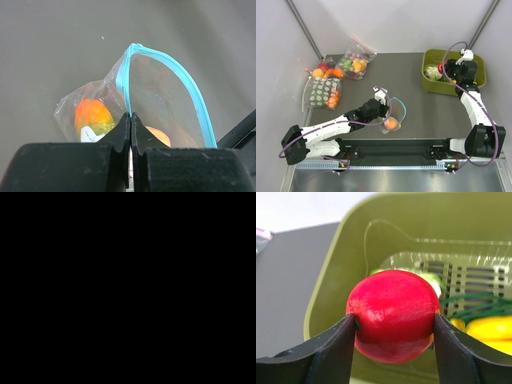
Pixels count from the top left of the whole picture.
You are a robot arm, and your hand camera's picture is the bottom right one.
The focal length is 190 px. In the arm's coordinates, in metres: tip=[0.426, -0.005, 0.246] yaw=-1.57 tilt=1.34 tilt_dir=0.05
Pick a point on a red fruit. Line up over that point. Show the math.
Red fruit: pixel (390, 301)
Spot straight below the gripper: (395, 318)
Gap right in the picture ≈ 0.001 m
Gap up in the picture ≈ 0.004 m
Picture right, in the arm's axes = (cos(yaw), sin(yaw)) = (cos(-1.57), sin(-1.57)) = (0.001, -1.000)
Picture up, in the arm's axes = (-sin(yaw), cos(yaw)) = (1.000, 0.001)
Move = gap right × picture right + gap up × picture up = 0.001 × (0.001, -1.000) + 0.004 × (1.000, 0.001) = (0.004, -0.001) m
Goal = tip + move = (0.426, -0.005) + (0.004, -0.001) = (0.430, -0.006) m
Length of the move = √(0.004² + (-0.001)²) = 0.004 m
Lined up already (within 0.02 m)? 0.004 < 0.02, so yes
